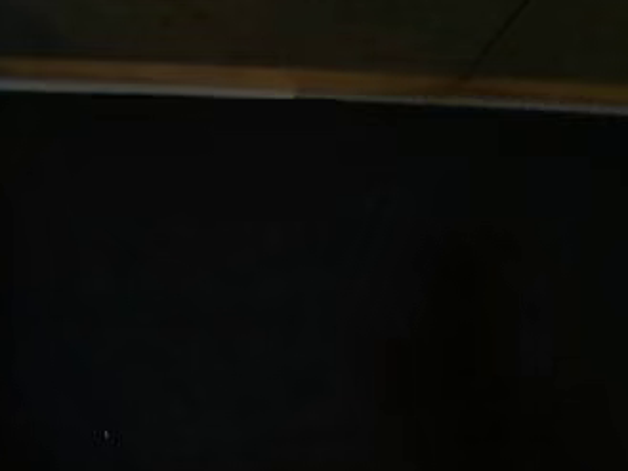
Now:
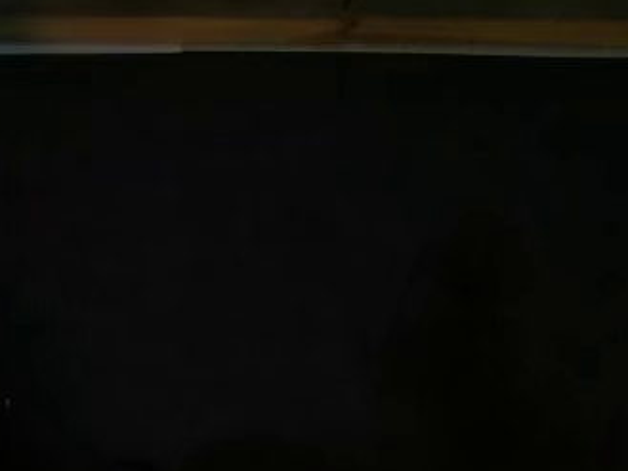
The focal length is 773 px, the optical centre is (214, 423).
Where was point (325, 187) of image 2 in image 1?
[426, 236]
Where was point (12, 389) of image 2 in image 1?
[104, 419]
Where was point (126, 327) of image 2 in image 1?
[221, 363]
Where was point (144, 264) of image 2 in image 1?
[242, 302]
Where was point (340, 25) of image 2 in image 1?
[459, 80]
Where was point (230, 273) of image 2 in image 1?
[327, 316]
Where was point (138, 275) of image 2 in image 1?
[236, 313]
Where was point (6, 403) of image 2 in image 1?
[98, 432]
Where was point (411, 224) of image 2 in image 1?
[510, 277]
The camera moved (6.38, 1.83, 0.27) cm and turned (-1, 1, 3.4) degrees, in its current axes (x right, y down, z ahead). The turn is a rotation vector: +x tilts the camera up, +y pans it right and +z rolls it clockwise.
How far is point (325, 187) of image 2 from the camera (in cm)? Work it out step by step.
Match in image 1: (426, 236)
Lens distortion: small
Without the rotation = (426, 236) rotated by (1, -1, -3.4) degrees = (401, 211)
Disparity in x = 401 - 325 = 76 px
Pixels from centre = 401 - 214 = 187 px
Depth = (focal length · move right - pixels from centre · move ahead) / disparity = (773 · 6.38 - 187 · 0.27) / 76 = (4931.74 - 50.49) / 76 = 4881.25 / 76 = 64.2 cm
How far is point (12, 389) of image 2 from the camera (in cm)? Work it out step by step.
Match in image 1: (104, 419)
Lens distortion: small
Without the rotation = (104, 419) rotated by (1, -1, -3.4) degrees = (90, 412)
Disparity in x = 90 - 12 = 78 px
Pixels from centre = 90 - 214 = -124 px
Depth = (focal length · move right - pixels from centre · move ahead) / disparity = (773 · 6.38 - (-124) · 0.27) / 78 = (4931.74 - (-33.48)) / 78 = 4965.22 / 78 = 63.7 cm
